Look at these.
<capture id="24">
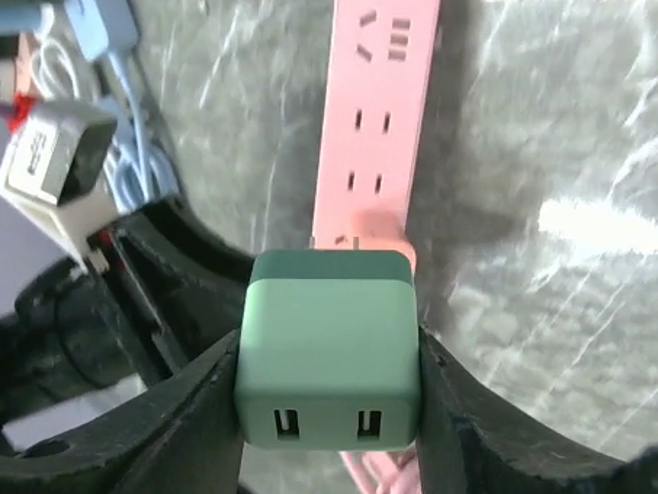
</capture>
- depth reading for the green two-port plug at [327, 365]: 5 inches
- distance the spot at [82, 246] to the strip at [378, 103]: 6 inches
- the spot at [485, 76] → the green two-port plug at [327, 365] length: 7 inches
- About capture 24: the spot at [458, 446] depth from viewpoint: 3 inches
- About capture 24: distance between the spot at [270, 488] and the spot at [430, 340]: 17 inches
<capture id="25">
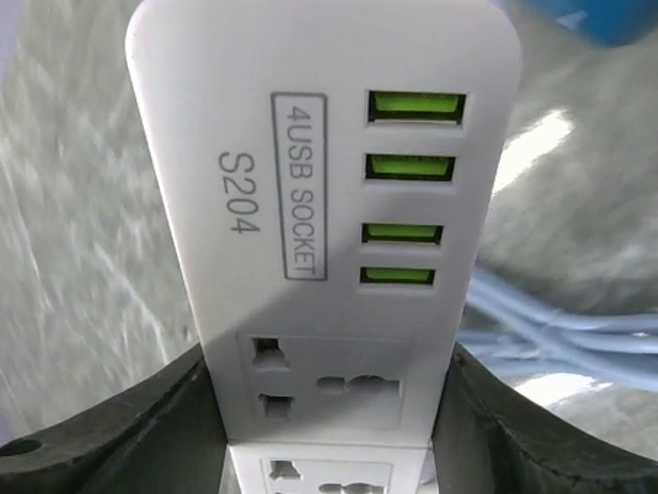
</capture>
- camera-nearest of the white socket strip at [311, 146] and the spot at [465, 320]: The white socket strip at [311, 146]
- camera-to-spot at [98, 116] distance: 18 inches
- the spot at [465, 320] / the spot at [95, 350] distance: 16 inches
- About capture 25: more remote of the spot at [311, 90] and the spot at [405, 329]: The spot at [405, 329]
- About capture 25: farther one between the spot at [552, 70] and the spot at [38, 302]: The spot at [38, 302]
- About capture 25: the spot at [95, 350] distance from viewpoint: 23 inches
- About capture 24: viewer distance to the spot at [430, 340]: 5 inches
